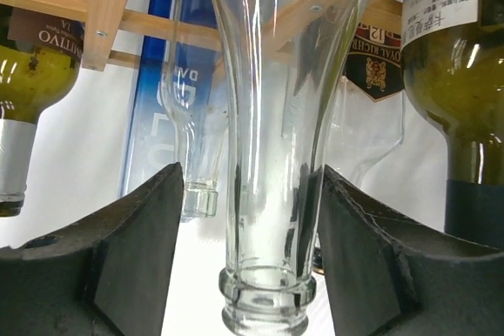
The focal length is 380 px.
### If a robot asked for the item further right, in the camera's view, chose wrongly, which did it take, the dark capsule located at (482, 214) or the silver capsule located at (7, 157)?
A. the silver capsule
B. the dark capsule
A

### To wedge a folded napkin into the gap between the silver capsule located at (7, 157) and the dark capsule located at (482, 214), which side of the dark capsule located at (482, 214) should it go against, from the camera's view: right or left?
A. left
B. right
A

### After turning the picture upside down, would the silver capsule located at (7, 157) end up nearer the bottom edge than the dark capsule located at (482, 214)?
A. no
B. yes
B

